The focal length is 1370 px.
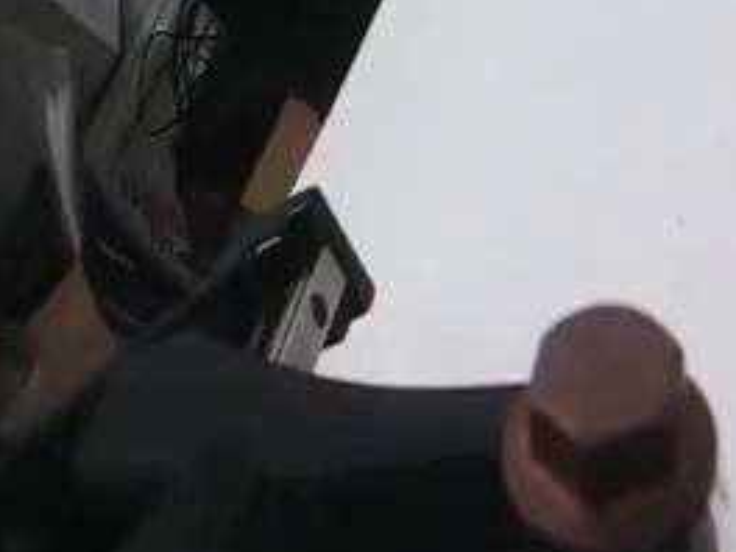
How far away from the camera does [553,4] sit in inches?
22.82

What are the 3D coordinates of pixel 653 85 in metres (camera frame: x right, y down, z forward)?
(0.107, -0.071, 0.509)

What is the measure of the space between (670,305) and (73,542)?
33.2 cm

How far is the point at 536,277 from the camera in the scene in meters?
0.512

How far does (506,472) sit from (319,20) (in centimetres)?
123.1

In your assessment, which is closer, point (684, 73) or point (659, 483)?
point (659, 483)

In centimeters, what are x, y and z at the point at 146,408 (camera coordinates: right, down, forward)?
(-2.5, 1.5, 16.4)

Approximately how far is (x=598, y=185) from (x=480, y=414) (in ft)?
1.280

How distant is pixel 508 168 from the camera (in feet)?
1.813

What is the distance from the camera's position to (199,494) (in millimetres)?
111

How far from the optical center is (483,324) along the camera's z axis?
0.523 metres

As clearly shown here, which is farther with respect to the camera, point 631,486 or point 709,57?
point 709,57

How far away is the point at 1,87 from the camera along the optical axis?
1.824m

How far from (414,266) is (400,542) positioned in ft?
1.453

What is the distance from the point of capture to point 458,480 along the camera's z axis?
0.415 ft

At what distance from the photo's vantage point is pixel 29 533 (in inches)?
5.93

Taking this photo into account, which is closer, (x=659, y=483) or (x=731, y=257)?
(x=659, y=483)

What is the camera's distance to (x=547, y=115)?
1.803 feet

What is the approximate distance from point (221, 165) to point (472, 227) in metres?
1.056

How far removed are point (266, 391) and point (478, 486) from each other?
40mm

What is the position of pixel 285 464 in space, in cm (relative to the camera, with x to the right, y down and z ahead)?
(-0.7, 1.7, 13.4)
